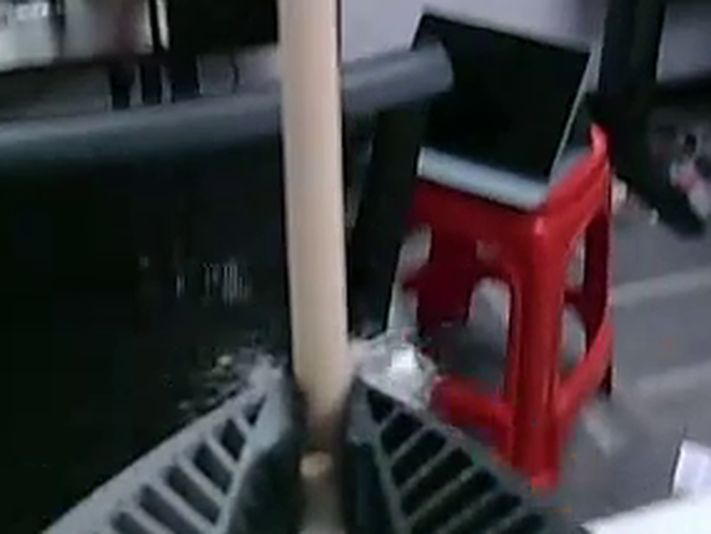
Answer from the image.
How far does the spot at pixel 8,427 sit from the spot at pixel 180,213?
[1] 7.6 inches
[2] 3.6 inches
[1] 7.6 inches
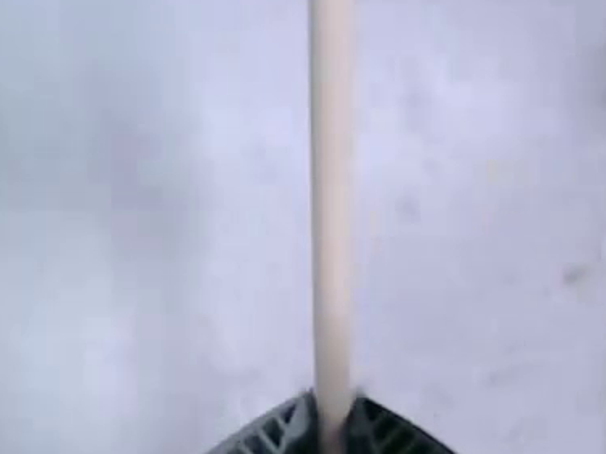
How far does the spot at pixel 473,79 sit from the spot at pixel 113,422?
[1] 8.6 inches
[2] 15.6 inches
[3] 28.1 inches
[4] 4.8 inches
[4] 4.8 inches
